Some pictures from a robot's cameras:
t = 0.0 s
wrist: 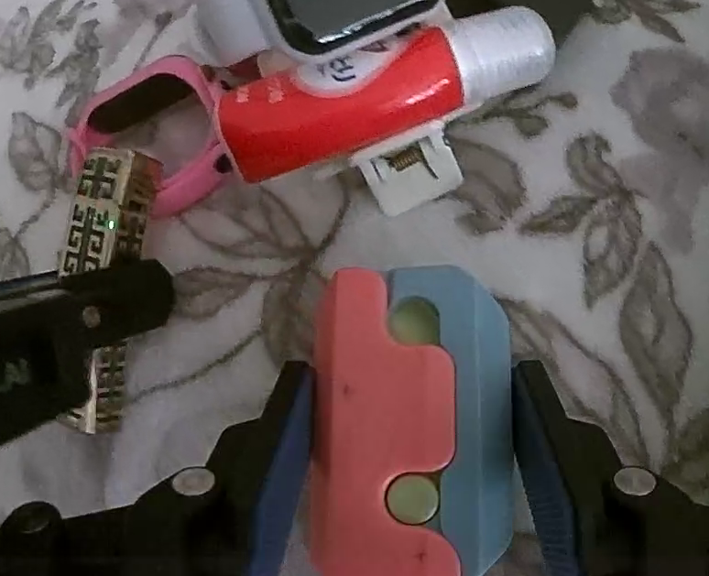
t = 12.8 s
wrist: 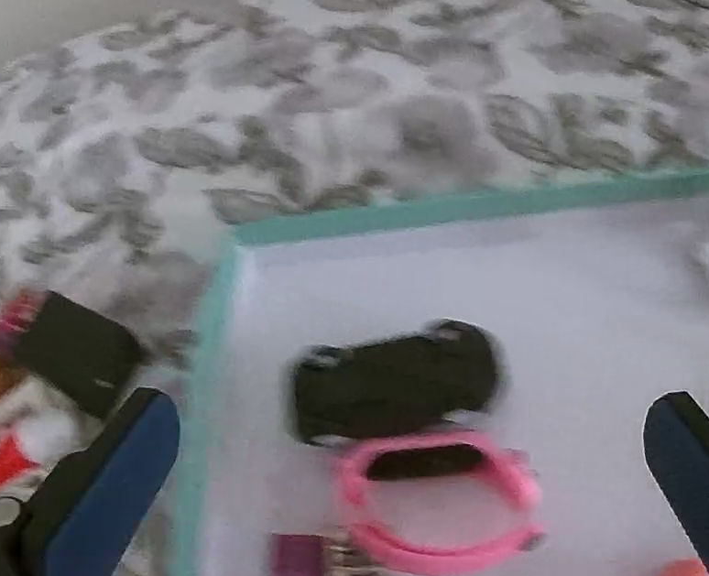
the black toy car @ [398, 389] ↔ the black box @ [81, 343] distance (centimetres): 14
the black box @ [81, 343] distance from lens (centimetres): 23
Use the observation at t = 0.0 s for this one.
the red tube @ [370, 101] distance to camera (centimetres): 11
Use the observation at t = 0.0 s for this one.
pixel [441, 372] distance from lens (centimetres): 11
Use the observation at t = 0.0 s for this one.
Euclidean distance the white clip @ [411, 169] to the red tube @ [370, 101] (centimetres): 4
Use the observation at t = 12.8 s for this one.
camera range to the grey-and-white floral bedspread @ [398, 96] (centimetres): 29
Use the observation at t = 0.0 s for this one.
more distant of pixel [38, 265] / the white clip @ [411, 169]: pixel [38, 265]
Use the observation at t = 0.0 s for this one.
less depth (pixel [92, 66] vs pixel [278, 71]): pixel [278, 71]
